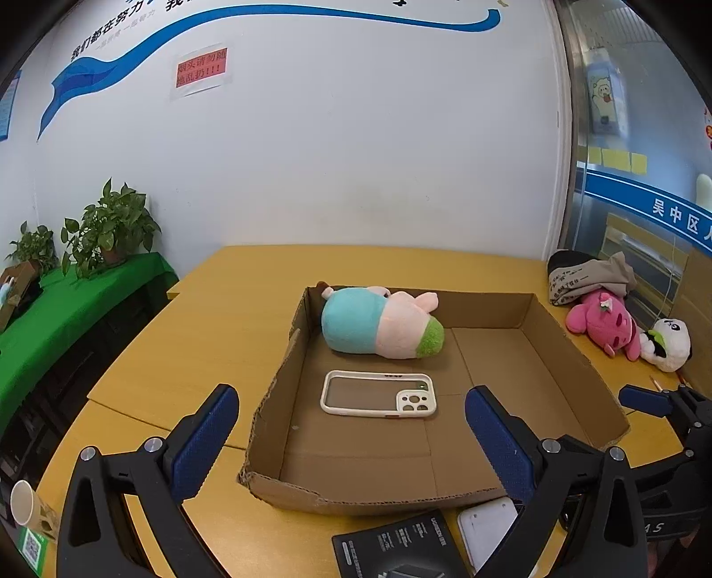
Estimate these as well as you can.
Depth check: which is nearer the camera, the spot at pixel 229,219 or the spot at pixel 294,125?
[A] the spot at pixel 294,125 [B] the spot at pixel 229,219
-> A
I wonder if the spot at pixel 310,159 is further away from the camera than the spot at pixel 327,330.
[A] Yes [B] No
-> A
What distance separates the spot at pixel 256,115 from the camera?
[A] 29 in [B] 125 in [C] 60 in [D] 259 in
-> A
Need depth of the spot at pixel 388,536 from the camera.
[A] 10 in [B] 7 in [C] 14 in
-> B
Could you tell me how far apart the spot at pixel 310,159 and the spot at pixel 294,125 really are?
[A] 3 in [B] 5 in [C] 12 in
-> B
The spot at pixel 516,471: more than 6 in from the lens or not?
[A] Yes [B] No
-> B
